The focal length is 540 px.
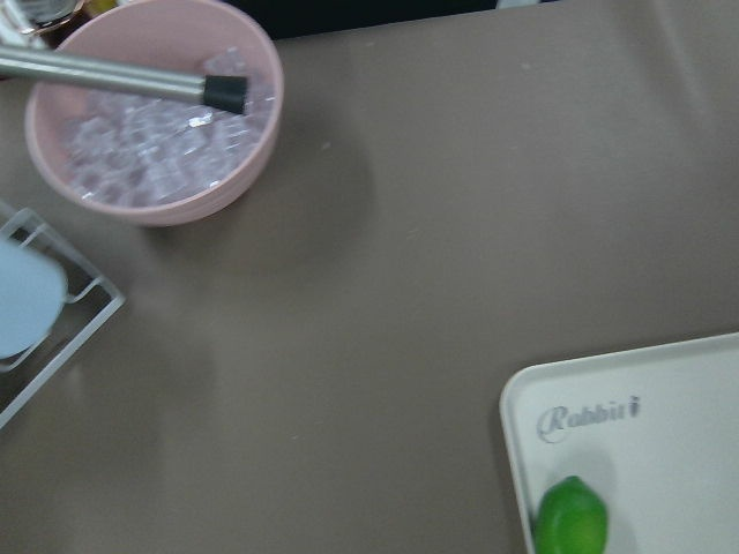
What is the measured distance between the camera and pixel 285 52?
1.803ft

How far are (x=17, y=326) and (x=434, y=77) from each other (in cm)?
42.1

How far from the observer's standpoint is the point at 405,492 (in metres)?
0.422

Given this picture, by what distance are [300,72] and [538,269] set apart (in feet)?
0.998

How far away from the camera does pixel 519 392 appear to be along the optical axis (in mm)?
441

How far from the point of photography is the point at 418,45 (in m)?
0.551

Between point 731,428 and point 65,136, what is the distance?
23.49 inches

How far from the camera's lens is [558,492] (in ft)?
1.278

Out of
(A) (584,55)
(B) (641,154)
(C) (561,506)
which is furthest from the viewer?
(A) (584,55)

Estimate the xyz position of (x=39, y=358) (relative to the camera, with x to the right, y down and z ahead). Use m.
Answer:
(-0.279, 0.066, 0.452)

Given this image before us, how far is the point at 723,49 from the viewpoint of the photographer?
1.799ft

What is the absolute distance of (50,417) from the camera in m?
0.440

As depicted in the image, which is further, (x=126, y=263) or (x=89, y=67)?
(x=126, y=263)

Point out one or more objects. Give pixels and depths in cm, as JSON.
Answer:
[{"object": "pink ice bowl", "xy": [156, 109], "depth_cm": 45.3}]

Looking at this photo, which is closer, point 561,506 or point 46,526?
point 561,506

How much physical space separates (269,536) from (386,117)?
385mm

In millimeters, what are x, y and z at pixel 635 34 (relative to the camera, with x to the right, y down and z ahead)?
(275, -255, 554)

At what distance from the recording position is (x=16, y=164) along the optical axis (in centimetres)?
51.1
